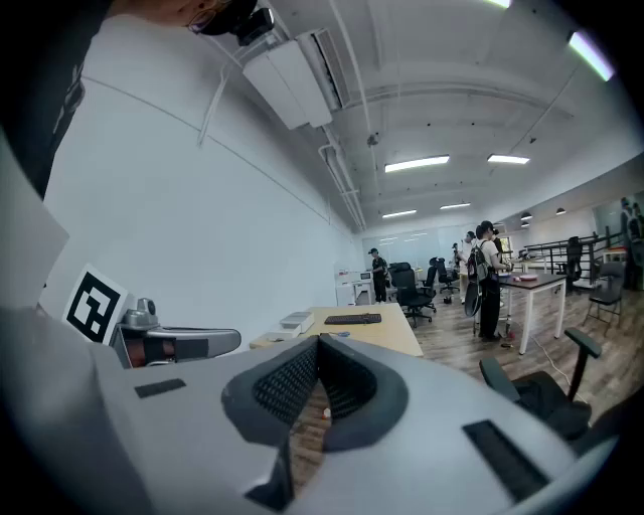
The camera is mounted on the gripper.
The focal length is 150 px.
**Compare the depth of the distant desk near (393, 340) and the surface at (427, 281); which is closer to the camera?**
The distant desk near (393, 340), it seems.

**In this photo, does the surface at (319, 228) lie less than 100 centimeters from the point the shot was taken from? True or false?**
false

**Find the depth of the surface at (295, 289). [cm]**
About 153.9 centimeters.

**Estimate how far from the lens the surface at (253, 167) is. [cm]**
I'd say 112.2 centimeters.

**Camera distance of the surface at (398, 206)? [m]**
It's about 5.241 meters away.

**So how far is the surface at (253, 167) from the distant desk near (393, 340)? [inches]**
approx 63.7 inches

